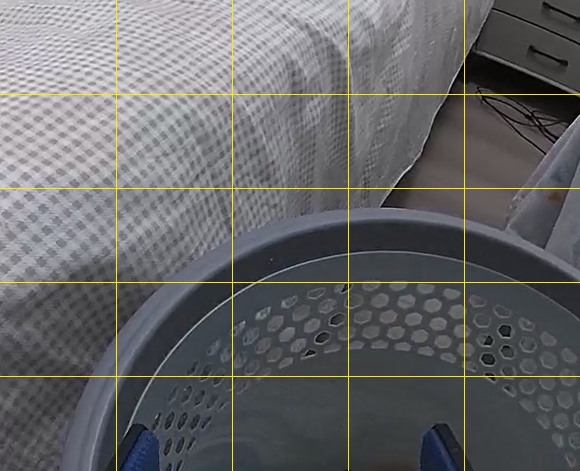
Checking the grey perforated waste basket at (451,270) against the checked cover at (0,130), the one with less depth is the checked cover.
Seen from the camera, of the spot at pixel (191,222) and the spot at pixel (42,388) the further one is the spot at pixel (191,222).
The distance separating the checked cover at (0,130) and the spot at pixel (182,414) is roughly 14.6 cm.
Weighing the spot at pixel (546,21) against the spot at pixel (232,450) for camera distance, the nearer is the spot at pixel (232,450).
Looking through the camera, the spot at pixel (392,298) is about 25.6 cm away.
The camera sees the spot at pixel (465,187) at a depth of 106.2 cm.
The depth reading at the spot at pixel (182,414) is 20.8 cm.
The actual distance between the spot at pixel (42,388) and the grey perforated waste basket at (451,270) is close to 19.4 cm.
